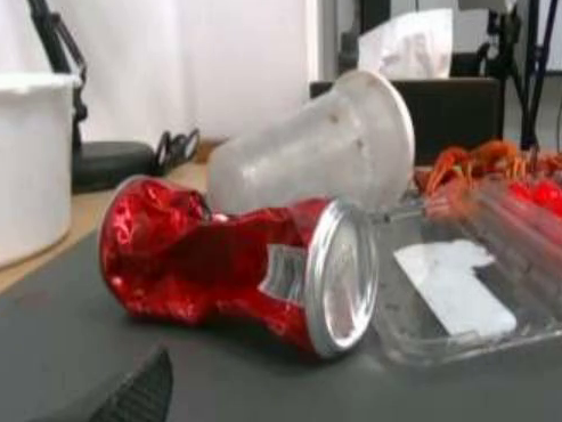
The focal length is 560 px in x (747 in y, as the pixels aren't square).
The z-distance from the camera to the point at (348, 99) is 0.417 metres.
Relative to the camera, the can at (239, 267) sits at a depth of 0.258 metres.
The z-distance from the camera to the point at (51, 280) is 0.362 metres.
